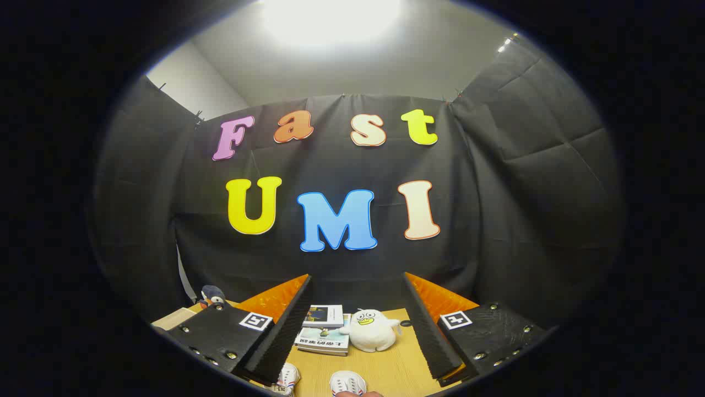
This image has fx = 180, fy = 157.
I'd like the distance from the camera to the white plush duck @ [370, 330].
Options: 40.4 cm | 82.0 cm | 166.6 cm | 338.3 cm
40.4 cm
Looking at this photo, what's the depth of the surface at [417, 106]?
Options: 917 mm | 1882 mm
917 mm
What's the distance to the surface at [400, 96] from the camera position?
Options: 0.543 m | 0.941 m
0.941 m
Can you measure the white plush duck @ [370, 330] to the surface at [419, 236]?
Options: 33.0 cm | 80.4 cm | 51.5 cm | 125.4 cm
51.5 cm
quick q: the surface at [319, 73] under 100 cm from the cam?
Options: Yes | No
No
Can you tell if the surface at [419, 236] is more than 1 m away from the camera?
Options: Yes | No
No
